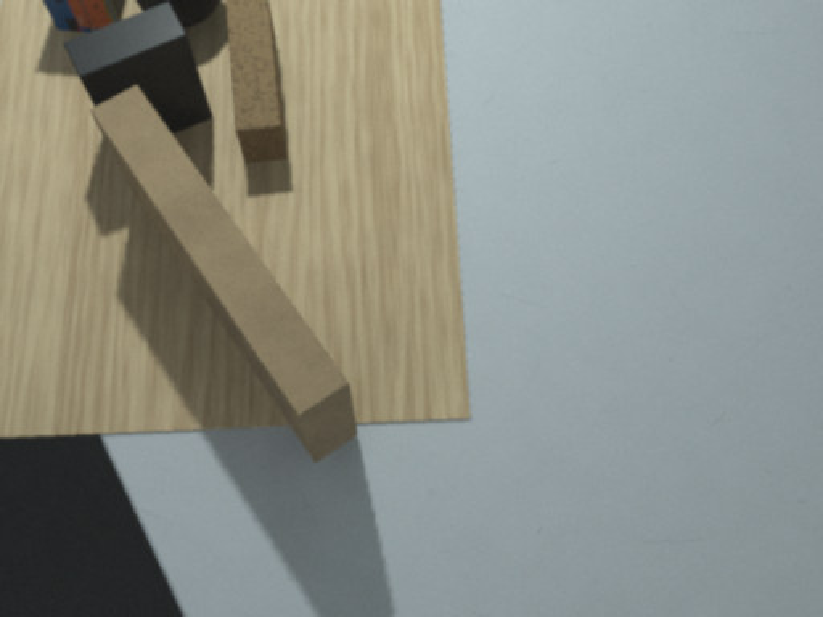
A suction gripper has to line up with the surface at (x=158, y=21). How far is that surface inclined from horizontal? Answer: 0 deg.
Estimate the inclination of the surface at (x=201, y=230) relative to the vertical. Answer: 90 deg.
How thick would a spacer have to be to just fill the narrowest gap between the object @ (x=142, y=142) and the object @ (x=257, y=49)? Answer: 0.04 m.
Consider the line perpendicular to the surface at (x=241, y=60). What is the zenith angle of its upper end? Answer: 0 deg.
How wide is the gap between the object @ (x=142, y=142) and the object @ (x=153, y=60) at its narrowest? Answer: 0.03 m.
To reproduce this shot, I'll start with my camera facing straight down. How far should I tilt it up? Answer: 23 deg.
